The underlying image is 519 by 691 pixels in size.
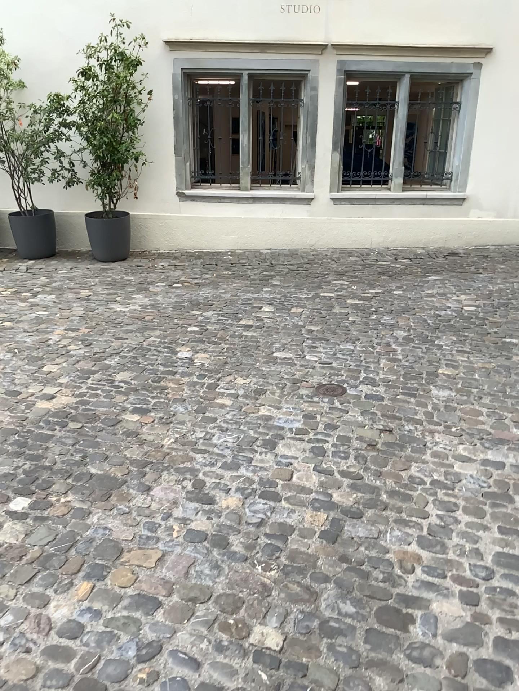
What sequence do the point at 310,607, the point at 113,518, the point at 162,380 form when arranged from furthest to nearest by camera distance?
1. the point at 162,380
2. the point at 113,518
3. the point at 310,607

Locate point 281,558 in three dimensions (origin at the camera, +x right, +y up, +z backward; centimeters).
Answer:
(8, -82, -212)

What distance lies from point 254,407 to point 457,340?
1.77 metres

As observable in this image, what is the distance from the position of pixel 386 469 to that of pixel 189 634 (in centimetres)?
122

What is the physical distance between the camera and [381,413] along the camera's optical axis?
3.19m

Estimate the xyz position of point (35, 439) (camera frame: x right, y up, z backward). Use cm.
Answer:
(-115, -53, -297)

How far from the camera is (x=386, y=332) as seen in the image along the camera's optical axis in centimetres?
438

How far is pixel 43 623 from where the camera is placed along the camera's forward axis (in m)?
1.85

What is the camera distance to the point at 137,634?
1804 mm

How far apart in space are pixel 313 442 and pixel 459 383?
3.82 feet

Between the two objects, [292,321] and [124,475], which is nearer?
[124,475]

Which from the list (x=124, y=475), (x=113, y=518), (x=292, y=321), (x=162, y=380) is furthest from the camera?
(x=292, y=321)

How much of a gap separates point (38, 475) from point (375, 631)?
1.66m

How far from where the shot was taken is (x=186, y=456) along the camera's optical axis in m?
2.80

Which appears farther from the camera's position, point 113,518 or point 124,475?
point 124,475

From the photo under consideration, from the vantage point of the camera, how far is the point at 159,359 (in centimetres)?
396

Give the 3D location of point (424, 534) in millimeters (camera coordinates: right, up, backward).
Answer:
(648, -769, -2248)

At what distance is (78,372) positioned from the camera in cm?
377

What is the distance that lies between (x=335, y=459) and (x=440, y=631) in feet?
3.32

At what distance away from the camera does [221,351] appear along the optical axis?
4.08m

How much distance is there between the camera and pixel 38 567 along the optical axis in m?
2.10

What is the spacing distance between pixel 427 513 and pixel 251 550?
754mm
